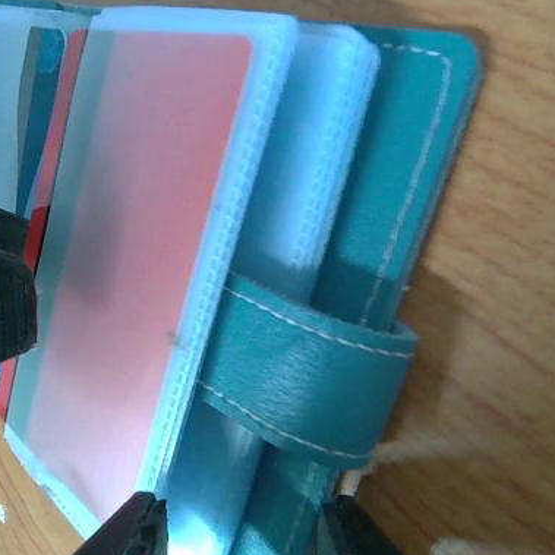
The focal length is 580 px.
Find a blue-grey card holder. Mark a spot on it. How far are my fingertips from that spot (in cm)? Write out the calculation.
Where the fingertips would meet: at (250, 517), depth ≈ 9.6 cm
Blue-grey card holder: at (308, 375), depth ≈ 8.0 cm
Forward = object depth - fingertip depth = 8.0 - 9.6 = -1.6 cm
Right of the fingertips ≈ 0.8 cm
Down from the fingertips ≈ -2.5 cm
Total distance = √(forward² + right² + down²) = √((-1.6)² + 0.8² + (-2.5)²) = 3.1 cm
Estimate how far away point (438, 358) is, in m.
0.086
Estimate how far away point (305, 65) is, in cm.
8.2
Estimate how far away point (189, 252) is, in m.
0.089
